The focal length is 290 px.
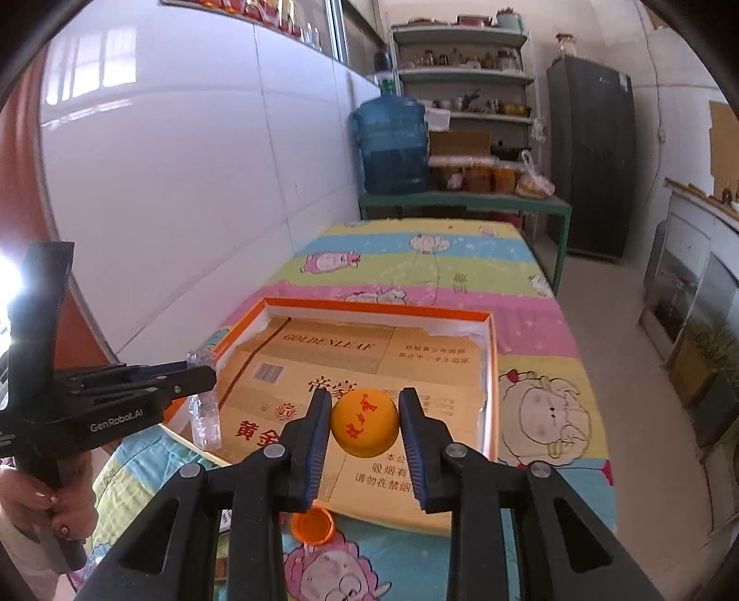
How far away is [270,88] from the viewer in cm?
42.3

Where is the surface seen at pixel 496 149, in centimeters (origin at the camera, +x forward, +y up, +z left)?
(162.9, 127.3, -94.7)

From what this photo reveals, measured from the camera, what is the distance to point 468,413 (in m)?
0.23

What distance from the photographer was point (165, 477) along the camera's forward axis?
195 mm

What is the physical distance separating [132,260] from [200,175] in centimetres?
16.9

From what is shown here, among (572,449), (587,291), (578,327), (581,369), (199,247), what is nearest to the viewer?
(572,449)

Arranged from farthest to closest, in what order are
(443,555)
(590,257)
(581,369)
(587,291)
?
(590,257), (587,291), (581,369), (443,555)

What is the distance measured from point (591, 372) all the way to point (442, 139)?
107.3 cm

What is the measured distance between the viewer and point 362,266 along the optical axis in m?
0.50

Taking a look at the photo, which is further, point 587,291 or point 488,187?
point 587,291

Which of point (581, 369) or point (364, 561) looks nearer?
point (364, 561)

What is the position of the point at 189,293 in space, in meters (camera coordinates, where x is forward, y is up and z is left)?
(0.351, 0.043, 0.256)

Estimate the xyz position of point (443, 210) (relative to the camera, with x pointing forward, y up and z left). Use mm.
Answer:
(1176, 508, -346)

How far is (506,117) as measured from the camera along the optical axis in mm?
1381

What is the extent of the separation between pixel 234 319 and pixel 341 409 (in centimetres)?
36.0

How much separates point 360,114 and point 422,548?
115.4cm

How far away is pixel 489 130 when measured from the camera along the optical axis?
1.64 meters

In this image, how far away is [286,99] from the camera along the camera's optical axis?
1.602 feet

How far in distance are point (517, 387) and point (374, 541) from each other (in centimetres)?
19.3

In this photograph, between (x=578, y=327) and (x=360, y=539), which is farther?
(x=578, y=327)

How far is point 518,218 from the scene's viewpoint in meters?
1.54

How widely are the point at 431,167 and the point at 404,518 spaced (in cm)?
109.3

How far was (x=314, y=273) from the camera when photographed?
1.650 ft
